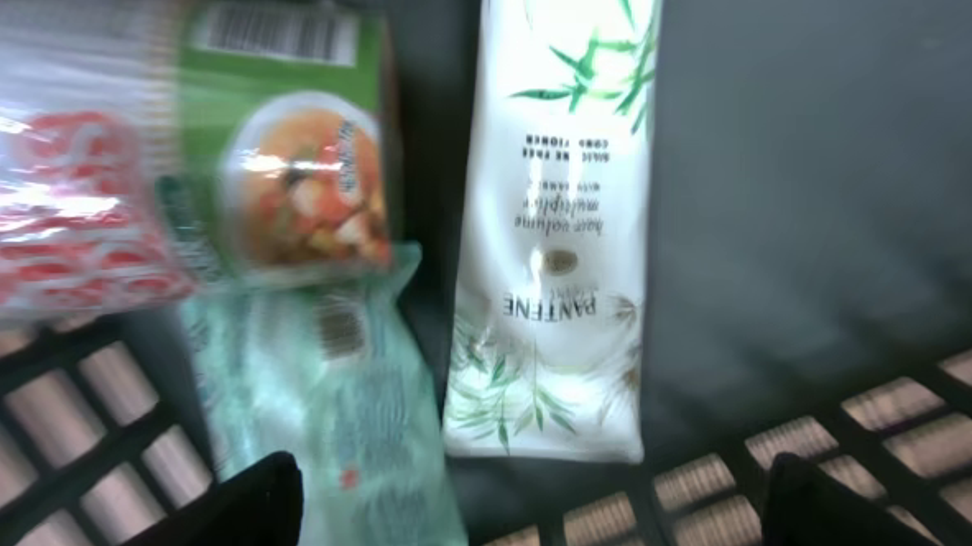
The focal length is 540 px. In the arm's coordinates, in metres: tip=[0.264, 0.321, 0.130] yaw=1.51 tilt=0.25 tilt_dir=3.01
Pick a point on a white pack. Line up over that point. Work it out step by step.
White pack: at (543, 393)
Where the gripper would land: (516, 325)
Error right in the picture ~ 0.009 m
Error up in the picture ~ -0.020 m
Picture right, in the arm's axes = (cos(yaw), sin(yaw)) = (cos(1.51), sin(1.51)) = (0.061, 0.998)
Picture up, in the arm's axes = (-sin(yaw), cos(yaw)) = (-0.998, 0.061)
Move = error right * picture right + error up * picture up = 0.009 * (0.061, 0.998) + (-0.020) * (-0.998, 0.061) = (0.021, 0.008) m
Target = tip + move = (0.264, 0.321) + (0.021, 0.008) = (0.285, 0.329) m
Length of the move = sqrt(0.021**2 + 0.008**2) = 0.022 m
Lined up before moving (within 0.02 m)? 0.022 >= 0.02, so no
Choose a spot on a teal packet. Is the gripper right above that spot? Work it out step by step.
Teal packet: at (316, 388)
Where the gripper would land: (516, 325)
Error right in the picture ~ -0.065 m
Error up in the picture ~ -0.014 m
Picture right, in the arm's axes = (cos(yaw), sin(yaw)) = (cos(1.51), sin(1.51)) = (0.061, 0.998)
Picture up, in the arm's axes = (-sin(yaw), cos(yaw)) = (-0.998, 0.061)
Move = error right * picture right + error up * picture up = -0.065 * (0.061, 0.998) + (-0.014) * (-0.998, 0.061) = (0.010, -0.066) m
Target = tip + move = (0.264, 0.321) + (0.010, -0.066) = (0.274, 0.255) m
Length of the move = sqrt(0.010**2 + (-0.066)**2) = 0.067 m
Lined up (within 0.02 m)? 0.067 >= 0.02, so no
